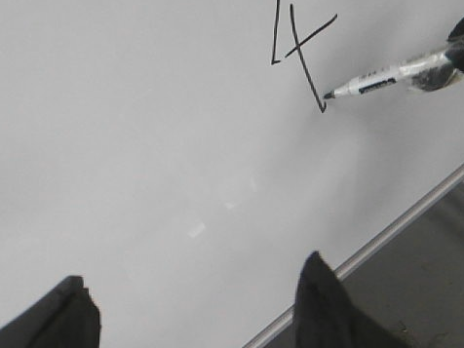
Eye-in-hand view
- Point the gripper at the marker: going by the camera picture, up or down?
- Up
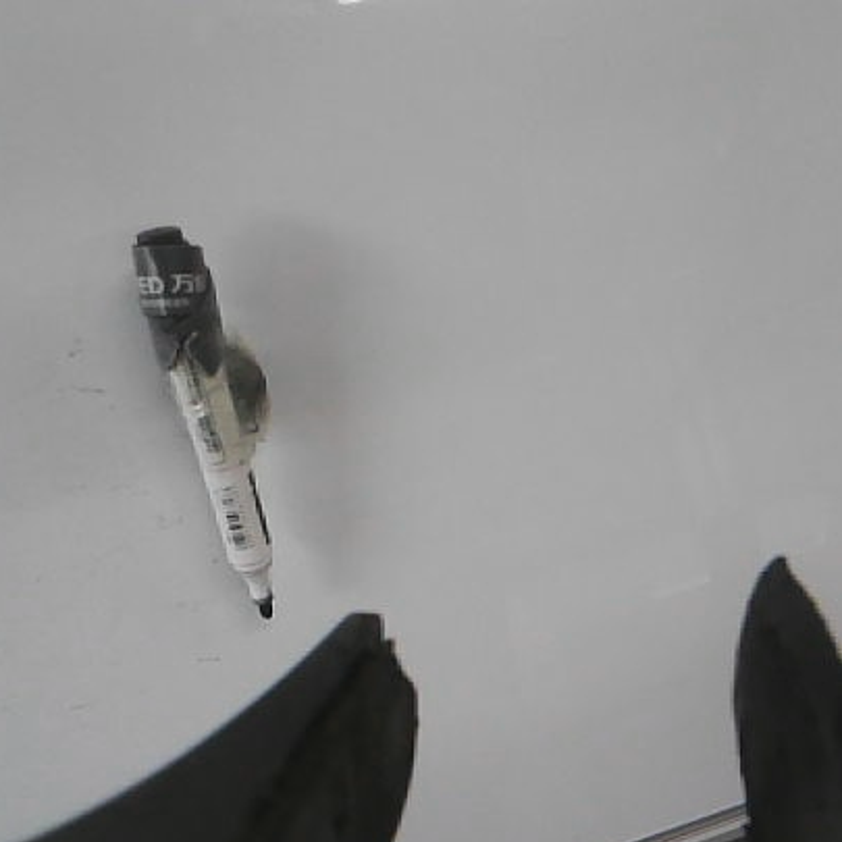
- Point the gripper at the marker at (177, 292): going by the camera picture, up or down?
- Up
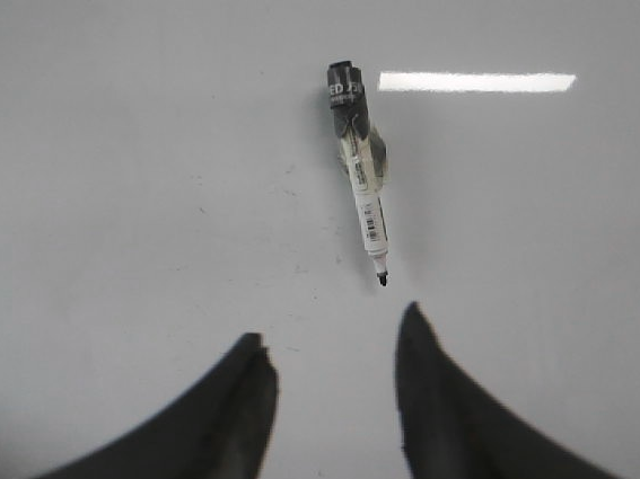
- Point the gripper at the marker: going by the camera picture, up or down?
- Up
